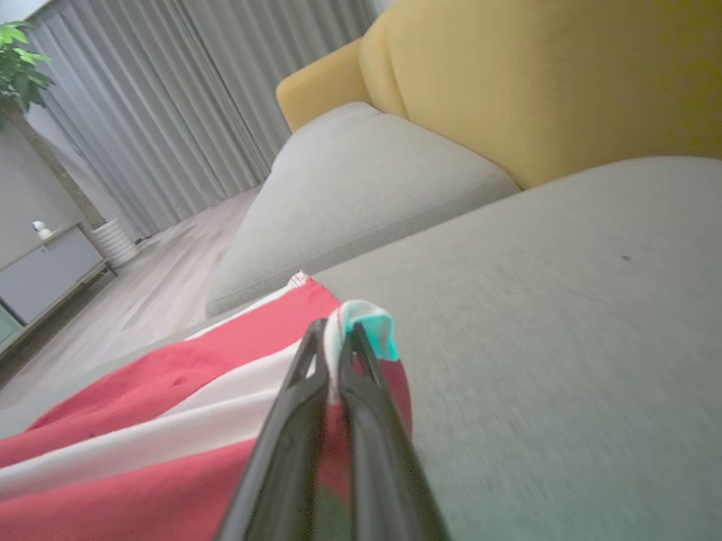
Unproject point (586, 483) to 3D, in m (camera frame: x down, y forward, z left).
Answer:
(0.084, 0.145, -0.089)

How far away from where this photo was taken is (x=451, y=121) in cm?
87.6

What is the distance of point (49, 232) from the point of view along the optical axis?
2466 millimetres

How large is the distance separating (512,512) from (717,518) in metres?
0.066

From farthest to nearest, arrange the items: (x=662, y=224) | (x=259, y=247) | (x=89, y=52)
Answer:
(x=89, y=52) > (x=259, y=247) > (x=662, y=224)

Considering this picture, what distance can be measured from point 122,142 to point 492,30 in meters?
3.793

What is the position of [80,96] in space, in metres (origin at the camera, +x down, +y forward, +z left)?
(-1.548, 3.153, 2.478)

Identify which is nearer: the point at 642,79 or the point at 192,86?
the point at 642,79

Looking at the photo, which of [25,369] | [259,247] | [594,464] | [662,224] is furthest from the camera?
[25,369]

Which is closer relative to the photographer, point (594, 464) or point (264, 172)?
point (594, 464)

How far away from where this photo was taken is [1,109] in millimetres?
2476

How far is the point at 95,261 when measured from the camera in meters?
2.612

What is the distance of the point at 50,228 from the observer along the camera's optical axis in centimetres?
267.6

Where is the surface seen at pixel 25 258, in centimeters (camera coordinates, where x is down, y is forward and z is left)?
(-8.3, 205.1, 201.7)

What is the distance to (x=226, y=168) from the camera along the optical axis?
351.7 centimetres

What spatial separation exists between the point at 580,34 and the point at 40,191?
3.620 meters

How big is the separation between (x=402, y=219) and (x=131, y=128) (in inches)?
145.53

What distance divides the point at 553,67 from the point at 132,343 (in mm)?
1654

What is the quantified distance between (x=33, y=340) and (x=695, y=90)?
3166mm

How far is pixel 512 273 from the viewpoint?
0.904 ft

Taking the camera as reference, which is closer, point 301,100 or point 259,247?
point 259,247

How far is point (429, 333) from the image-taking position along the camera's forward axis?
24.8 centimetres

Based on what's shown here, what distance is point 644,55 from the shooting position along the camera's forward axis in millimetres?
444
